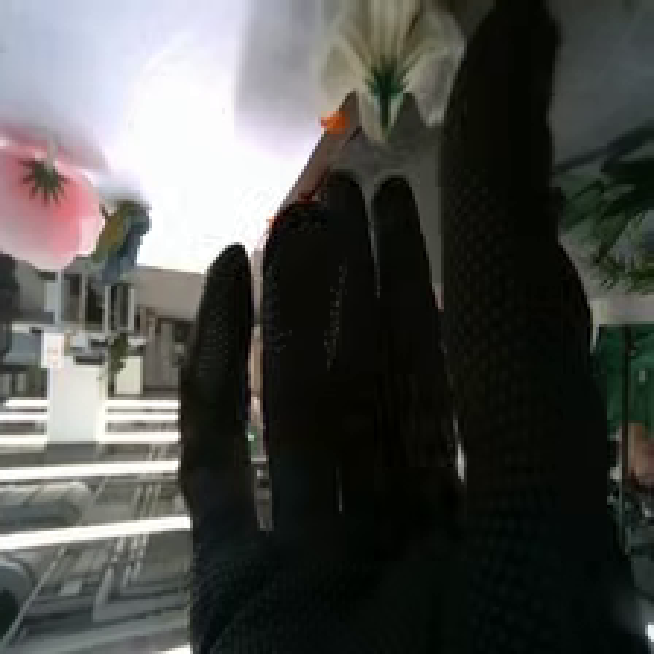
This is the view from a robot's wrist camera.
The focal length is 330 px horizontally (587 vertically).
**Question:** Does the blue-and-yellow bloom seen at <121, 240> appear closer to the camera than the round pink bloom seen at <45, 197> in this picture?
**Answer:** Nope

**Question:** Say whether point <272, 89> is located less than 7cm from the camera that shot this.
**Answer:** Nope

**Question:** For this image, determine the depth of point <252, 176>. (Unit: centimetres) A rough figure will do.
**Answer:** Approximately 21cm

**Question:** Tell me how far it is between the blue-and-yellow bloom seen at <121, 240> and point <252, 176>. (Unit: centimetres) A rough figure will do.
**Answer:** Approximately 11cm

